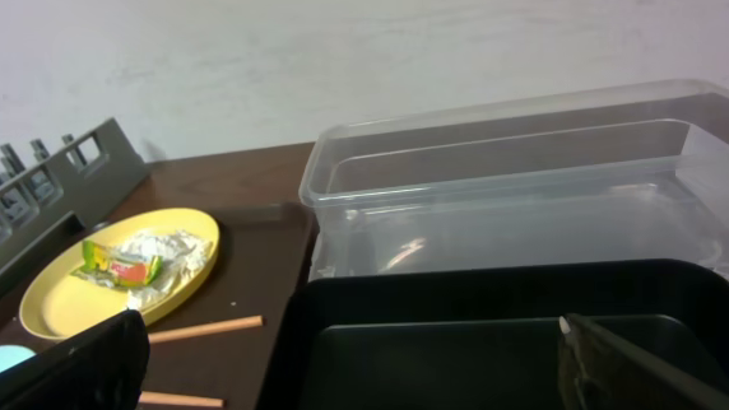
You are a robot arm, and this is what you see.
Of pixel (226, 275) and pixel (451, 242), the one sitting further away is pixel (226, 275).
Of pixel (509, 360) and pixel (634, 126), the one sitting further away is pixel (634, 126).
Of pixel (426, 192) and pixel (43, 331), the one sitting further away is pixel (43, 331).
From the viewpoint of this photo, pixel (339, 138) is 38.2 cm away.
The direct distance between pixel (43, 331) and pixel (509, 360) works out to 37.7 cm.
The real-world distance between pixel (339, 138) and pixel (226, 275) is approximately 16.7 cm.
